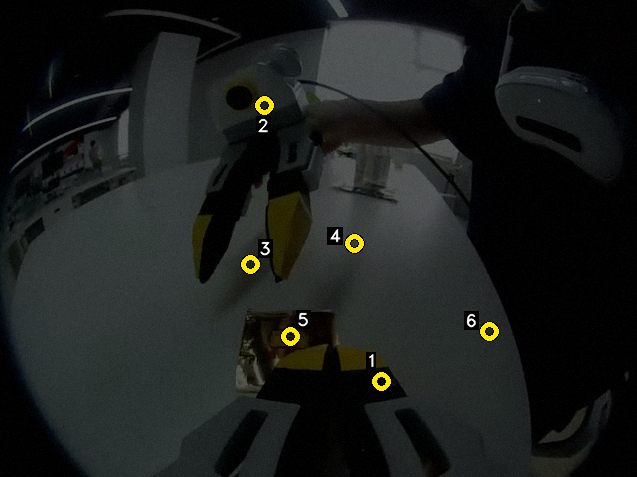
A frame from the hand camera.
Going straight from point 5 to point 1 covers 7.6cm.
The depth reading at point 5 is 12.9cm.
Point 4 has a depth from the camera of 25.2cm.
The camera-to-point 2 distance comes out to 13.4cm.
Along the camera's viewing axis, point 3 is 19.5cm out.
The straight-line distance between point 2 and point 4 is 18.0cm.
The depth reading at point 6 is 13.7cm.
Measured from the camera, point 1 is 6.9cm away.
